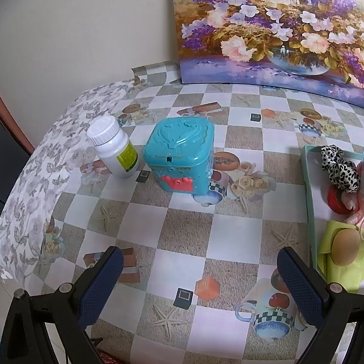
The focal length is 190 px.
Prompt: Order the tray located at (x=307, y=180) and the spot at (x=56, y=261) by distance to the camera: which is closest?
Response: The tray located at (x=307, y=180).

Prompt: Say whether the teal toy box located at (x=180, y=155) is located less than 0.096m from the camera that shot this. Reply YES or NO.
Response: NO.

Prompt: closer one? the spot at (x=309, y=64) / the spot at (x=71, y=265)
Response: The spot at (x=71, y=265).

Prompt: Looking at this photo, what's the depth of the spot at (x=349, y=186)? (Unit: m)
Response: Roughly 0.164m.

